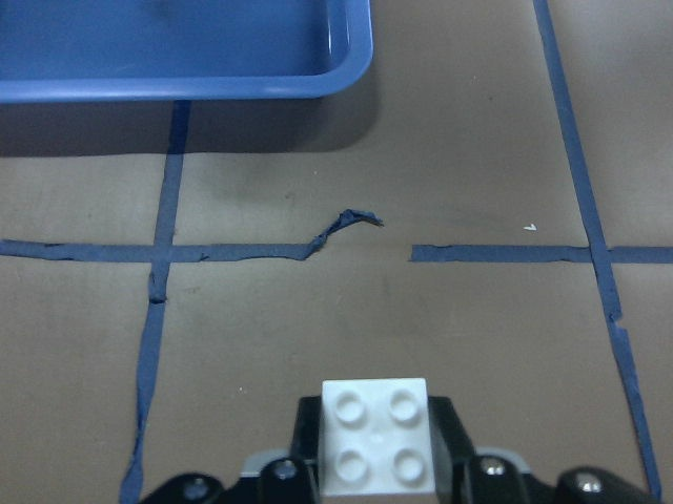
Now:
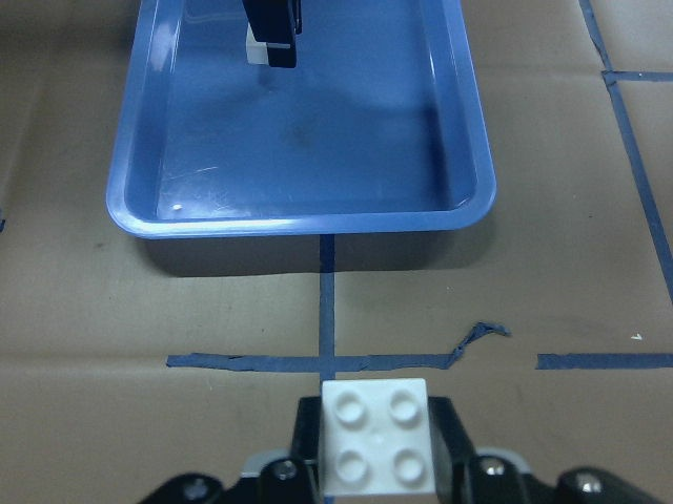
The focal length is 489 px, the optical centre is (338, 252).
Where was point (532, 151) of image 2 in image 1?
[431, 29]
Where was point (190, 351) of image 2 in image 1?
[0, 238]
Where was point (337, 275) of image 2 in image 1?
[186, 157]
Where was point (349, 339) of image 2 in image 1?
[192, 227]
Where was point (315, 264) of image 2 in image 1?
[163, 144]
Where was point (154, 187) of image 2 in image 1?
out of view
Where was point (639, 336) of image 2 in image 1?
[534, 227]
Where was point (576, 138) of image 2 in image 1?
[484, 16]
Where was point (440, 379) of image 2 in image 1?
[294, 271]
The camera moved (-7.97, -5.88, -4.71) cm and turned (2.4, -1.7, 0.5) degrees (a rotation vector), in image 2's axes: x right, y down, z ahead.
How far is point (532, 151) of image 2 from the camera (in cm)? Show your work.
In image 1: (431, 29)
Lens distortion: small
Without the rotation = (431, 29) rotated by (-2.4, 1.7, -0.5) degrees = (442, 51)
Shift in y = 51 - 151 = -100 px
Pixels from centre = 51 - 252 = -201 px
Depth = (focal length * move down - pixels from centre * move ahead) / shift = (489 * (-5.88) - (-201) * (-4.71)) / (-100) = (-2875.32 - 946.71) / (-100) = -3822.03 / (-100) = 38.2 cm
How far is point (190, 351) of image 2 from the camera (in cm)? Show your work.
In image 1: (0, 238)
Lens distortion: small
Without the rotation = (0, 238) rotated by (-2.4, 1.7, -0.5) degrees = (21, 261)
Shift in x = 21 - 190 = -169 px
Pixels from centre = 21 - 338 = -317 px
Depth = (focal length * move right - pixels from centre * move ahead) / shift = (489 * (-7.97) - (-317) * (-4.71)) / (-169) = (-3897.33 - 1493.07) / (-169) = -5390.4 / (-169) = 31.9 cm
